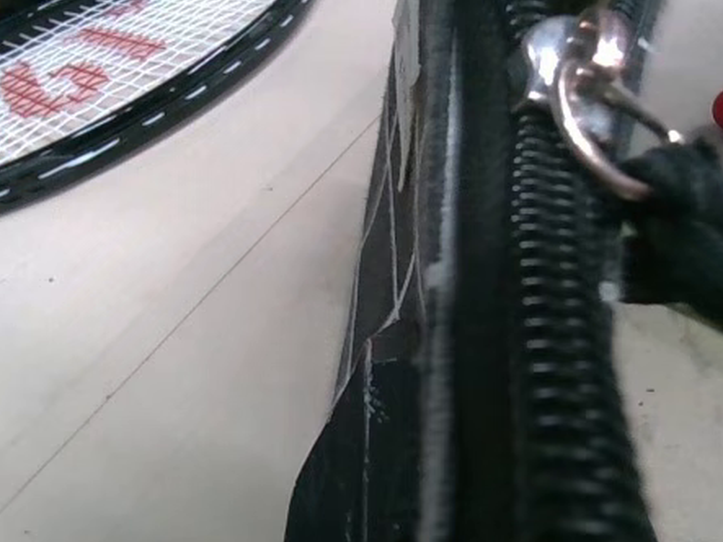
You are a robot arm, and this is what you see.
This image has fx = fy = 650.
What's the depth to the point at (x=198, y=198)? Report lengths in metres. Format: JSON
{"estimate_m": 0.282}
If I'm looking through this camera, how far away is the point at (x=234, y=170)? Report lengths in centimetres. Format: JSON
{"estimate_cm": 29.2}
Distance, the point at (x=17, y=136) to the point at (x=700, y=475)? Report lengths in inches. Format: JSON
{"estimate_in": 14.1}
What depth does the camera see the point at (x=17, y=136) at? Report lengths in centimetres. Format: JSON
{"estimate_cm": 35.4}
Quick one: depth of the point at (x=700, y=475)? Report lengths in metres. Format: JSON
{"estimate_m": 0.140}
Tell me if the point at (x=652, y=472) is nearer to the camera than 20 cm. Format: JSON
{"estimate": true}
